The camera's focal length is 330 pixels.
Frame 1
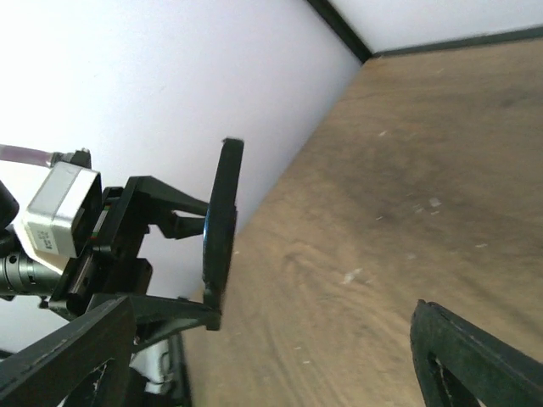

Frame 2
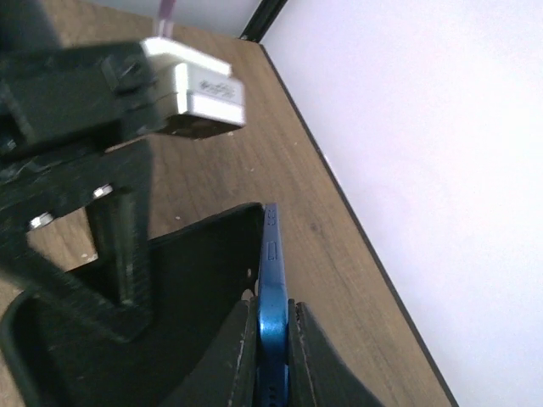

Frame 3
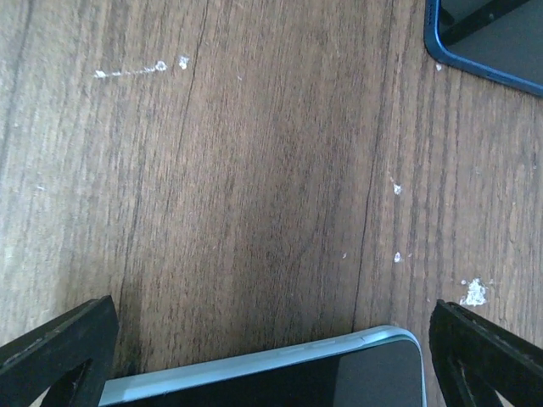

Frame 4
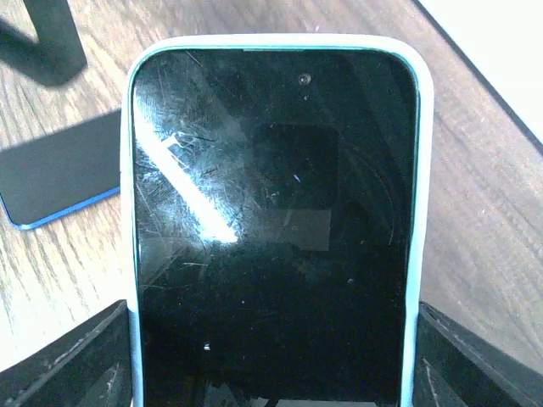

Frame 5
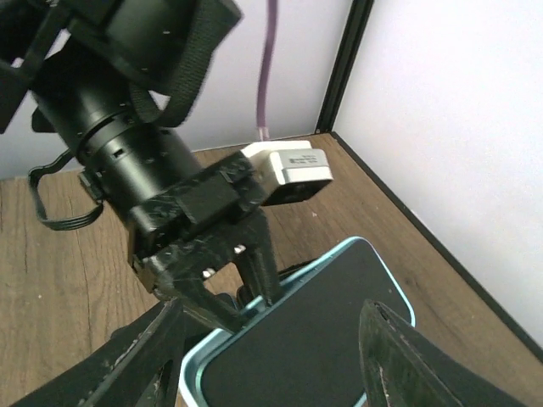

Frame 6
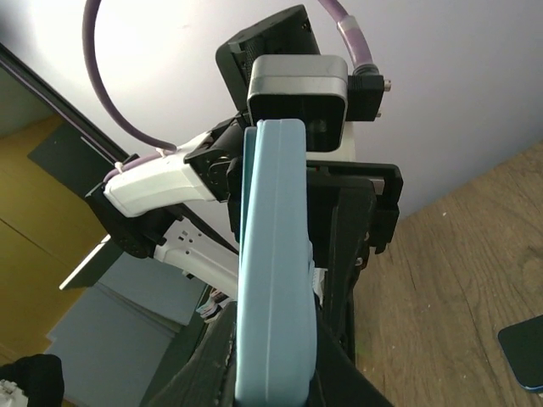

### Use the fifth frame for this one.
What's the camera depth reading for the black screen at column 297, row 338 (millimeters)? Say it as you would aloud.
one hundred eighty-three millimetres

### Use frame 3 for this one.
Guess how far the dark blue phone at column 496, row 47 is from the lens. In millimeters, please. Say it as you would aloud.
one hundred seventy-four millimetres

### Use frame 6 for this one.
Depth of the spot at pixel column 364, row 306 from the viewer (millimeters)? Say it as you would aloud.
five hundred eighty millimetres

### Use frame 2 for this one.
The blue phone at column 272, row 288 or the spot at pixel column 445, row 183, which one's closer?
the blue phone at column 272, row 288

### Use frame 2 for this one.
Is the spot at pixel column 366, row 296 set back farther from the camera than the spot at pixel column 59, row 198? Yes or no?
yes

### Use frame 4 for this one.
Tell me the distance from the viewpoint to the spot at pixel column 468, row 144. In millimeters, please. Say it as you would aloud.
three hundred sixty millimetres

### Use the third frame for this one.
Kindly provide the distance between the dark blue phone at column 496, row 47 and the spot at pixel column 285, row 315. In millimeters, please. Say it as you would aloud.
one hundred seventy-seven millimetres

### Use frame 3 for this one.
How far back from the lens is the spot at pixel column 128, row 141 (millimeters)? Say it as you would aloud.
one hundred fifteen millimetres

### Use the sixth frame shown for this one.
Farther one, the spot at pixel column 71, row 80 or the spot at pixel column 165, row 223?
the spot at pixel column 71, row 80

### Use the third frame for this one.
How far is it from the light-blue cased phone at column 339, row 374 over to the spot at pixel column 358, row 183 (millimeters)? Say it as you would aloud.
eighty-one millimetres

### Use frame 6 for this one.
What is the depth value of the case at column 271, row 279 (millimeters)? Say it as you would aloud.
sixty-one millimetres

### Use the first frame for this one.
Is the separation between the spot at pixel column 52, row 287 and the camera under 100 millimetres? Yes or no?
no

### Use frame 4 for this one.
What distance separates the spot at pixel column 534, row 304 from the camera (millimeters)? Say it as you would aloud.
three hundred three millimetres

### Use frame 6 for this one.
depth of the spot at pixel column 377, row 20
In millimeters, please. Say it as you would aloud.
five hundred fifty-one millimetres

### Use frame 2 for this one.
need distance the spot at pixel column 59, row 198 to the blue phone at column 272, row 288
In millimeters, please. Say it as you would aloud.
seventy-two millimetres

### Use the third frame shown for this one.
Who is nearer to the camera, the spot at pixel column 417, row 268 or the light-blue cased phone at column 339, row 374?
the light-blue cased phone at column 339, row 374

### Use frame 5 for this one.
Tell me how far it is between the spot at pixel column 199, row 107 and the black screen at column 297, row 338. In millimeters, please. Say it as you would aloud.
five hundred sixty-one millimetres

